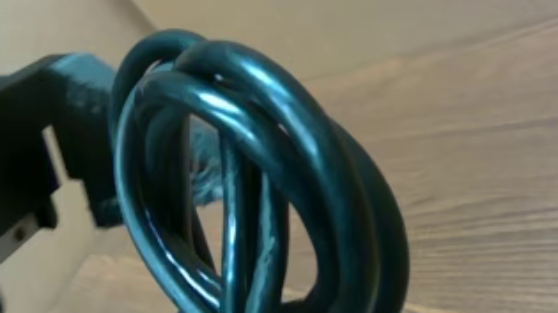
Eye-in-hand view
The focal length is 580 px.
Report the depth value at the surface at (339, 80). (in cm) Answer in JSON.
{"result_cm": 86.9}
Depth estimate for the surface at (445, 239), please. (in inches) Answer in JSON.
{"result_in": 20.3}
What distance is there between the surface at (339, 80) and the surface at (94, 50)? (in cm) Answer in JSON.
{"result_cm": 46.0}
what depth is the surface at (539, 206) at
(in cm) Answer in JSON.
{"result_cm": 48.3}
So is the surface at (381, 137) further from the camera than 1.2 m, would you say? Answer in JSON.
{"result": false}
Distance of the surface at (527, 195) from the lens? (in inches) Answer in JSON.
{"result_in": 19.6}
